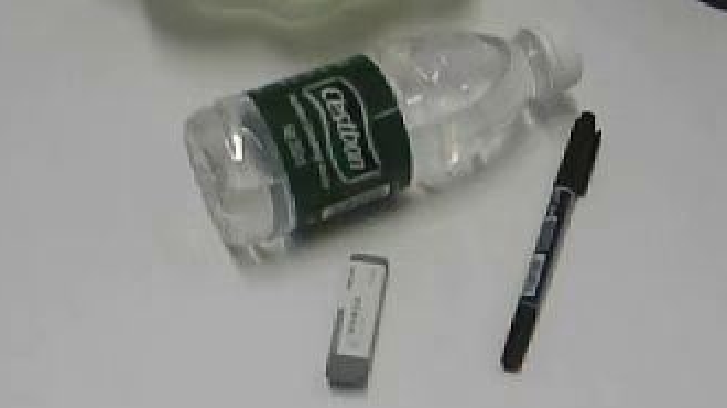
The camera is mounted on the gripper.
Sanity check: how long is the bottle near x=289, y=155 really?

Judging from the image, the bottle near x=289, y=155 is about 17.4 cm long.

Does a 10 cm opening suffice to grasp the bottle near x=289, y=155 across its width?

yes

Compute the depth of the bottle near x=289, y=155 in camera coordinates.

From the lens, the bottle near x=289, y=155 is about 42.0 cm away.

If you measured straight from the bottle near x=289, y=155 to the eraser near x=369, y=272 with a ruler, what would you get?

distance from the bottle near x=289, y=155 to the eraser near x=369, y=272 is roughly 5.7 cm

